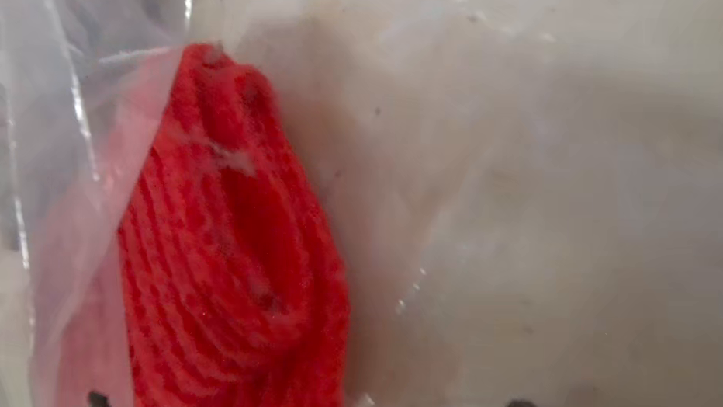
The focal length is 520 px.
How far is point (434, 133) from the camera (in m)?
0.136
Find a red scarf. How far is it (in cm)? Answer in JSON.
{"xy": [229, 277], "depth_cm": 12.7}
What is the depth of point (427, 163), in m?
0.136
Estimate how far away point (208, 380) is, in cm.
13.1
